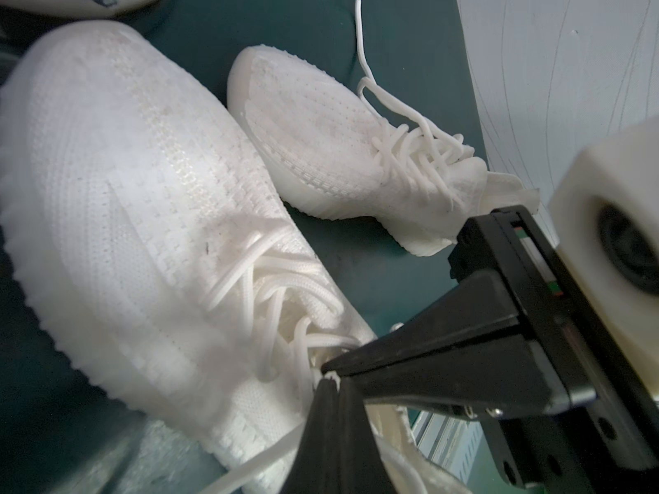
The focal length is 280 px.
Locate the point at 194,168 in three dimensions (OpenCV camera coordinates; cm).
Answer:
(-5.0, -2.8, 10.4)

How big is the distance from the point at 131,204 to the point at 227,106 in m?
0.073

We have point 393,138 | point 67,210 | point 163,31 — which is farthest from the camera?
point 393,138

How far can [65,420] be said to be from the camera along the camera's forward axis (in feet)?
0.336

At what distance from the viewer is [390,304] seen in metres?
0.252

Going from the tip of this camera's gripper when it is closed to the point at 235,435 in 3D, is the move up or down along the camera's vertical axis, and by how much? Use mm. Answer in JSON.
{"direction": "down", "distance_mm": 19}

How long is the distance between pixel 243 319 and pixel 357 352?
0.045 m

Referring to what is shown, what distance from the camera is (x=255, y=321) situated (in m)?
0.105

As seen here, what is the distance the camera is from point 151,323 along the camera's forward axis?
94 mm

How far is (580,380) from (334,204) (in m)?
0.134

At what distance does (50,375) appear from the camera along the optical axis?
10.1cm

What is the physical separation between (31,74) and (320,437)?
12.8 centimetres

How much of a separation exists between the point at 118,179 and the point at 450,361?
12.5 centimetres

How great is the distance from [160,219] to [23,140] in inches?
1.57

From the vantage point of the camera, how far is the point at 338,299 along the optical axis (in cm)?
11.8

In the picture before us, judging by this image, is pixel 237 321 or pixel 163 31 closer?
pixel 237 321

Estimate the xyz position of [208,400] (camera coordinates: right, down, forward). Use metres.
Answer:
(-0.044, 0.052, 0.103)

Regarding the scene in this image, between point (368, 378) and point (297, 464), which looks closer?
point (297, 464)

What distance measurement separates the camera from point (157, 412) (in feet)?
0.338

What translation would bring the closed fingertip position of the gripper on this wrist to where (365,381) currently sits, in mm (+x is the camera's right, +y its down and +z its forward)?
(10, 0, 9)

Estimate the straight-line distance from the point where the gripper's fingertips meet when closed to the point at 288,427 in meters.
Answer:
0.033

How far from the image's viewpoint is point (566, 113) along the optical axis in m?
0.498

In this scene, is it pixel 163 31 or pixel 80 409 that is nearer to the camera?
pixel 80 409

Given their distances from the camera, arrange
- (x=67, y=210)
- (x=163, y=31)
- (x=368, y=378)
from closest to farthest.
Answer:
(x=67, y=210) < (x=368, y=378) < (x=163, y=31)

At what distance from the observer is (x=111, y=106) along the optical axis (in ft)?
0.298

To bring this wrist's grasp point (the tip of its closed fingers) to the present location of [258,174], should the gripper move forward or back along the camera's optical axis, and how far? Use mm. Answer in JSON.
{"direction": "forward", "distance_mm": 20}

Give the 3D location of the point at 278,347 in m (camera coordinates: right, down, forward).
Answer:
(-0.020, 0.036, 0.108)
